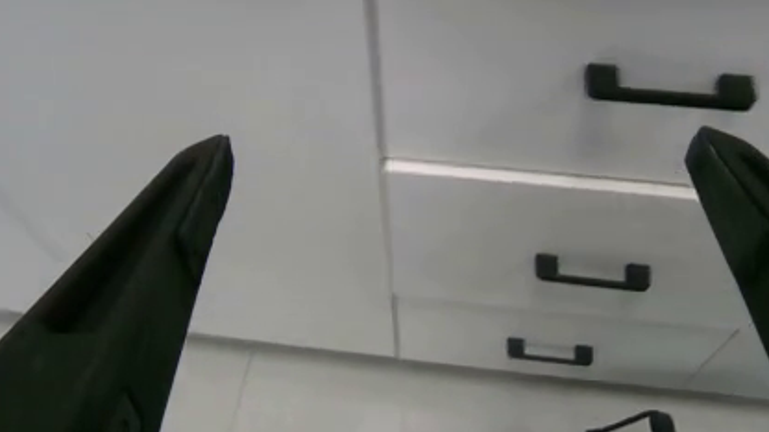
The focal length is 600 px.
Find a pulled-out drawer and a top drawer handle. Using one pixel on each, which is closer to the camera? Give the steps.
Pulled-out drawer: at (564, 346), depth ≈ 70.0 cm
Top drawer handle: at (732, 98), depth ≈ 35.5 cm
Comparison: 35.5 < 70.0
Answer: top drawer handle
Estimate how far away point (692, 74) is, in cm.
36.2
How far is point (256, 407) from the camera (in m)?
0.839
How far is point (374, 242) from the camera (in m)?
0.550
